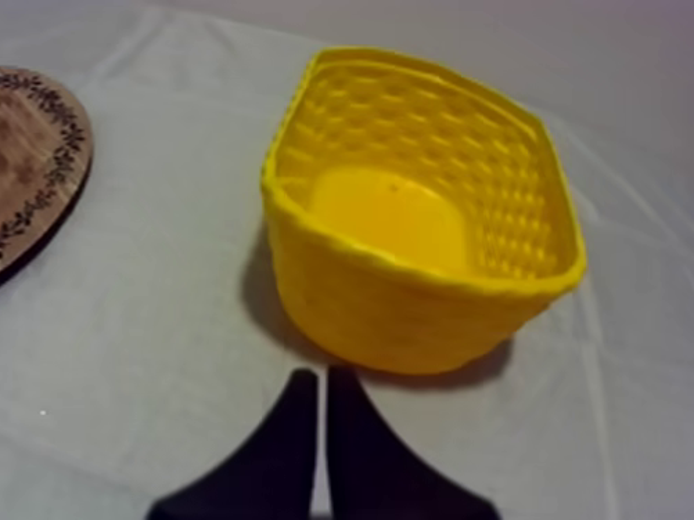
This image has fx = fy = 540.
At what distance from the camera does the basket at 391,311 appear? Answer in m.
I'd estimate 0.251 m.
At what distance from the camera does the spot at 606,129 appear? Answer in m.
I'd estimate 0.632 m.
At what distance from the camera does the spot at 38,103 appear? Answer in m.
I'd estimate 0.394 m.
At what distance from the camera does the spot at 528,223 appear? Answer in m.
I'd estimate 0.350 m.
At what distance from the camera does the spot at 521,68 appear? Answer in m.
I'd estimate 0.594 m.
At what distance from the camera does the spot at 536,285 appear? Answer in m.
I'd estimate 0.246 m.
